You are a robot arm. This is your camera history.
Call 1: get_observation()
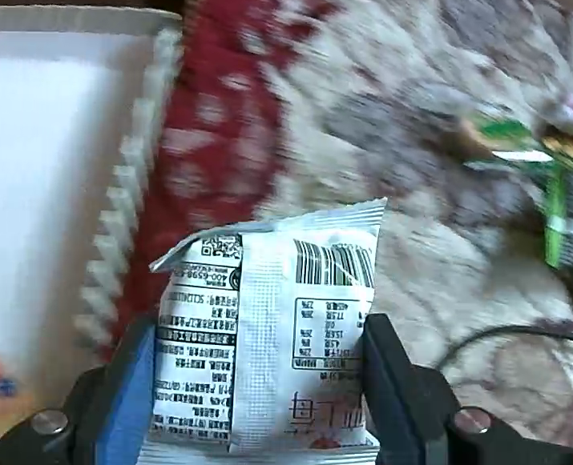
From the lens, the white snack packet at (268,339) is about 11 centimeters away.
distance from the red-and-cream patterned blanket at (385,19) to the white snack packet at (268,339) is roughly 29 centimeters
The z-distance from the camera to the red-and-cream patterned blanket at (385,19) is 33 centimeters.
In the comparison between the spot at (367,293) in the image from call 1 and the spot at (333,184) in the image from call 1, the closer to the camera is the spot at (367,293) in the image from call 1.
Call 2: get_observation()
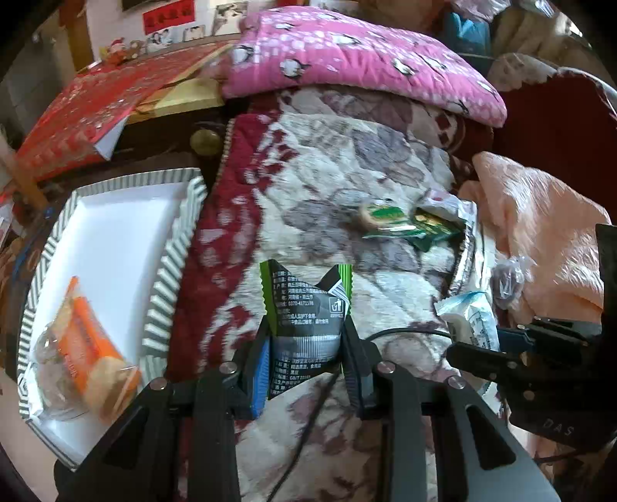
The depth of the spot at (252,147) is 31 centimeters.
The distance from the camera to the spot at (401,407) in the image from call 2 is 6 centimeters.
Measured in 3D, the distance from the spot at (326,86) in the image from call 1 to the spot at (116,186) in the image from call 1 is 16 centimeters.
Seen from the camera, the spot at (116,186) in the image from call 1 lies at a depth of 19 centimeters.
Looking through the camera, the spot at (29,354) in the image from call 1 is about 19 centimeters away.
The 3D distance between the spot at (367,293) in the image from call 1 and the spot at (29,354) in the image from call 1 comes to 16 centimeters.
